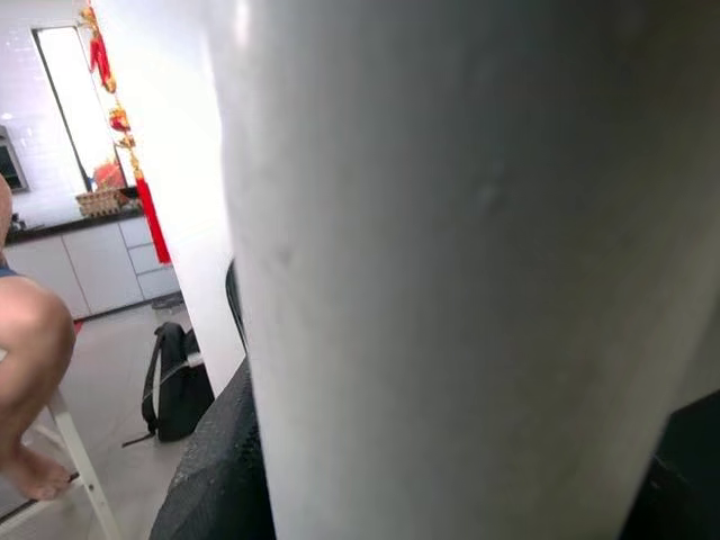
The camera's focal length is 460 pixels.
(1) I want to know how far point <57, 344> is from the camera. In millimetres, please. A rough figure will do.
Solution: around 993mm
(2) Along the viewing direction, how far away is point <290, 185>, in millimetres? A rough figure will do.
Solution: around 48mm
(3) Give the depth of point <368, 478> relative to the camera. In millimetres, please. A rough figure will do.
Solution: around 57mm
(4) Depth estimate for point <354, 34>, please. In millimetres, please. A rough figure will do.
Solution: around 41mm
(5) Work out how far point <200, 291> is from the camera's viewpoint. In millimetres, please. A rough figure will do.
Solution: around 1063mm
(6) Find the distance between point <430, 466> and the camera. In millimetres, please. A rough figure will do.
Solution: around 55mm
